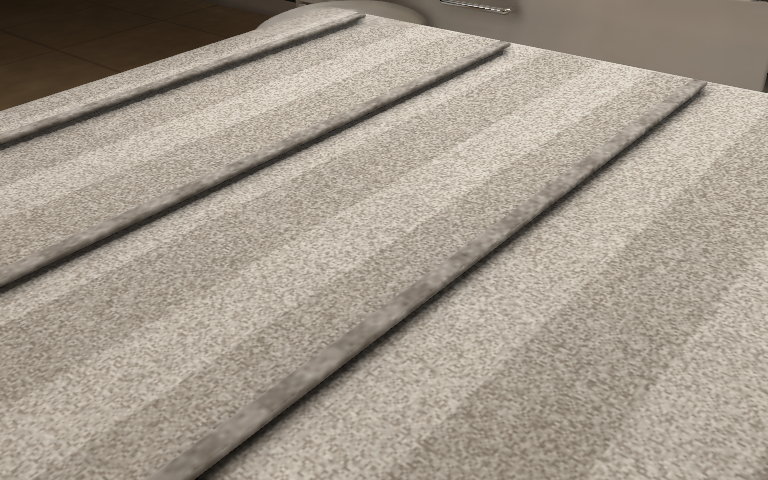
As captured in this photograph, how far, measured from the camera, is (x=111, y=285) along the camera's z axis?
0.730 metres

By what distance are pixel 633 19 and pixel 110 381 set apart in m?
1.411

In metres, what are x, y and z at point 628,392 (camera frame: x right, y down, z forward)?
(0.192, 0.120, 0.576)

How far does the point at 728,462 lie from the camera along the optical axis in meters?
0.515

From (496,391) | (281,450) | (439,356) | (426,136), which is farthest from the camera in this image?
(426,136)

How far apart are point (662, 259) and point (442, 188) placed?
10.46 inches

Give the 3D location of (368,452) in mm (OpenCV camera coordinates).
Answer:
(-11, 155, 536)

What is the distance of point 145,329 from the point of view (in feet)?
2.194

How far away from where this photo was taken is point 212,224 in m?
0.824

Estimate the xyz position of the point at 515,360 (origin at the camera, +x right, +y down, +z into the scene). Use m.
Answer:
(0.110, 0.101, 0.613)

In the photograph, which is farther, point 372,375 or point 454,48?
point 454,48

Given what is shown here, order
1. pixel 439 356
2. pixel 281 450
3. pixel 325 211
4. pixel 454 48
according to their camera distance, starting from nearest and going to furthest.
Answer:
pixel 281 450 → pixel 439 356 → pixel 325 211 → pixel 454 48

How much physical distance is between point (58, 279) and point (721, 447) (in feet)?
2.040

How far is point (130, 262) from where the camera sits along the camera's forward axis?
2.509ft

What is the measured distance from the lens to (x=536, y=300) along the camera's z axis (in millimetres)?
682

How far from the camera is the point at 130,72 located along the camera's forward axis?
1283 millimetres

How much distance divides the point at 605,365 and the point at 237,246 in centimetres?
39.5

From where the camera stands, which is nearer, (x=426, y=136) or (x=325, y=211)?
(x=325, y=211)

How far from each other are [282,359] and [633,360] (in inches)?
11.58

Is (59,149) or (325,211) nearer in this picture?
(325,211)

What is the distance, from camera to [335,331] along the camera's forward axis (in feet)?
2.149

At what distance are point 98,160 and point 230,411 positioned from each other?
53.8 centimetres

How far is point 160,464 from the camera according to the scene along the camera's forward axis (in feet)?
1.752
